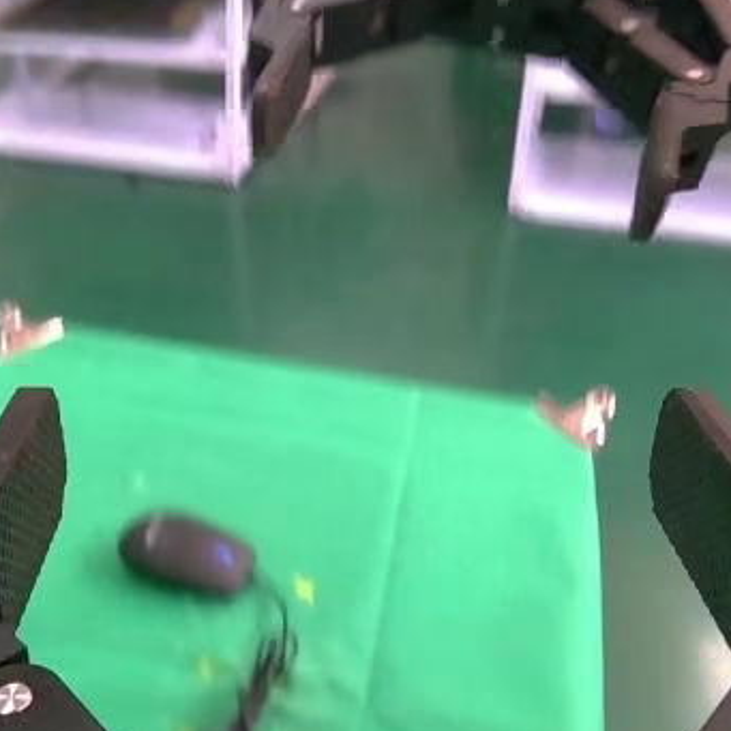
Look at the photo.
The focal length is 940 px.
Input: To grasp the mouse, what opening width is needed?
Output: 48 mm.
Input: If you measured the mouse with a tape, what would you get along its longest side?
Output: 92 mm.
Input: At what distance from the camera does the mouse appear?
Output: 639 mm.
